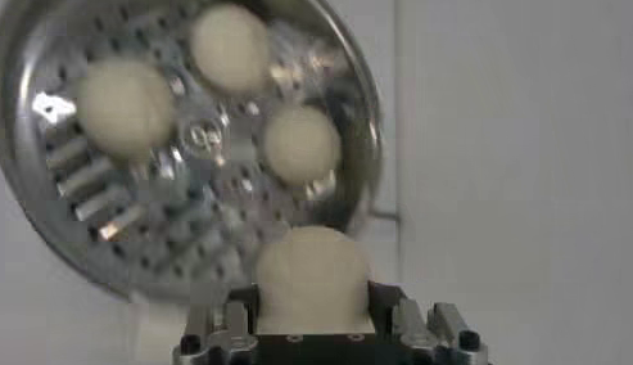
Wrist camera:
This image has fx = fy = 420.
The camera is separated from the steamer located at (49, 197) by 30.3 cm.
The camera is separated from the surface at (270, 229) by 39.5 cm.
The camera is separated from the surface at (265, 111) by 41.1 cm.
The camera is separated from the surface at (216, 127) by 38.6 cm.
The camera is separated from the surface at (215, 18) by 36.2 cm.
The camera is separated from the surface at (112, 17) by 36.1 cm.
